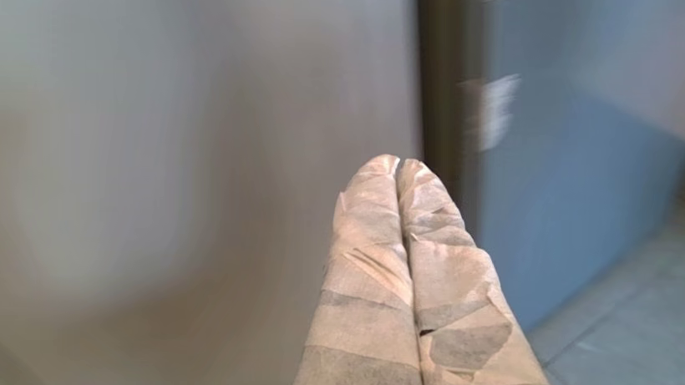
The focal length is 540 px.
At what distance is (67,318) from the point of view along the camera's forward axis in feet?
1.73

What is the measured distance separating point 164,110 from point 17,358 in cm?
28.1

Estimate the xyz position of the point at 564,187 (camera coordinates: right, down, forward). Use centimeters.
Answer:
(34.3, -0.8, 84.8)

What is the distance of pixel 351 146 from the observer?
0.64 metres

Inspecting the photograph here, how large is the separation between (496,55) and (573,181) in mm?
363

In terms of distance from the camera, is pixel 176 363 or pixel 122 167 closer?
pixel 122 167

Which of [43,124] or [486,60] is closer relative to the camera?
[43,124]

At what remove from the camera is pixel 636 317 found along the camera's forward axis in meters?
1.13

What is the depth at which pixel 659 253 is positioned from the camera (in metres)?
1.23

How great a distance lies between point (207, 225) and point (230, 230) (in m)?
0.03

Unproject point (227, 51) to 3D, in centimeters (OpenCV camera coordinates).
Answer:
(-10.0, -12.2, 47.9)

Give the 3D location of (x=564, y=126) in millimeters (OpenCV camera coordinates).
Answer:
(300, -90, 744)

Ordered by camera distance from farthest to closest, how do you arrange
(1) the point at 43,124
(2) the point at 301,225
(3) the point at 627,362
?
1. (3) the point at 627,362
2. (2) the point at 301,225
3. (1) the point at 43,124

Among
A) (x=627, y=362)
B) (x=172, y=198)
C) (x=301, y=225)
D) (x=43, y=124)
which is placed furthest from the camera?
(x=627, y=362)

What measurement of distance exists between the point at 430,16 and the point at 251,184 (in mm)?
282

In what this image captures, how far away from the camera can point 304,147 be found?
596 millimetres

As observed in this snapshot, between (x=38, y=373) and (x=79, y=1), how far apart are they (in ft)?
1.21

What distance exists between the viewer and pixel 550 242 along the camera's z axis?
0.93 metres

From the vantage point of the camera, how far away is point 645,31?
73.6 centimetres

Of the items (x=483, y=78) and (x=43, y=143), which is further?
(x=483, y=78)

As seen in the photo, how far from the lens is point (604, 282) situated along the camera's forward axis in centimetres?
119.5

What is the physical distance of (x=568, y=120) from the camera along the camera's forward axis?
0.74 m

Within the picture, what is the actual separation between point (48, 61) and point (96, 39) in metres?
0.04
